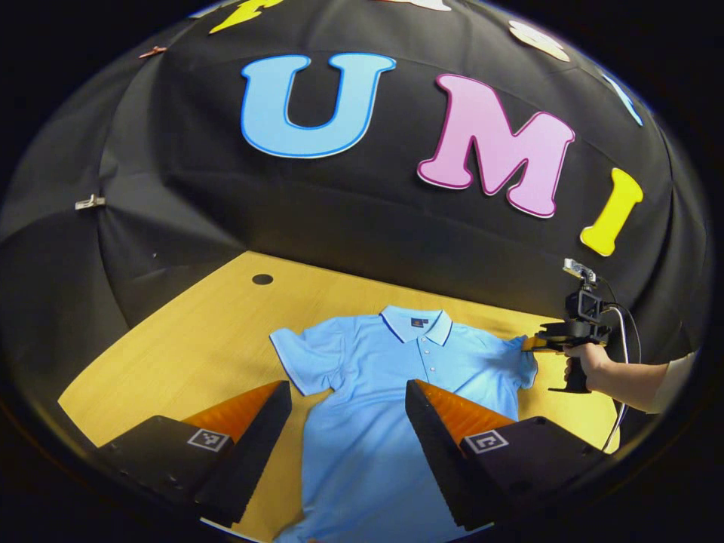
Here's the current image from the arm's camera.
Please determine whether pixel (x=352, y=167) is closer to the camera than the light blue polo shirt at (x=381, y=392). no
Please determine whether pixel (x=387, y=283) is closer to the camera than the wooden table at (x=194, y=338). no
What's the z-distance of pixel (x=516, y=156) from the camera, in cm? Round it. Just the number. 37
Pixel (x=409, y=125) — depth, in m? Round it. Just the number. 0.38
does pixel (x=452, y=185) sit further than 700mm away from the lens no
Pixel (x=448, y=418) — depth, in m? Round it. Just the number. 0.09
